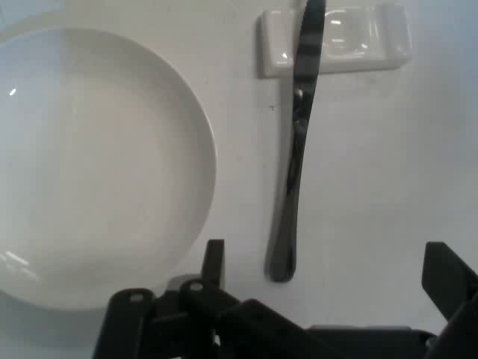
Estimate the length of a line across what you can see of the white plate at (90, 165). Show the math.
True size ~ 16.6 cm
Opposite edges: (107, 34), (107, 298)
Size in the image = 298 - 34 = 264 px
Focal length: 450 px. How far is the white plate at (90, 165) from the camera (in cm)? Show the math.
Depth = focal length * true size / size in the image = 450 * 16.6 / 264 = 28.3 cm
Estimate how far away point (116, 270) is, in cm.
29.3
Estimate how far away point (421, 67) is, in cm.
31.8
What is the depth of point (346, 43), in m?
0.30
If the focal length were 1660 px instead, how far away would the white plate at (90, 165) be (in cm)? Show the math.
Depth = focal length * true size / size in the image = 1660 * 16.6 / 264 = 104.4 cm
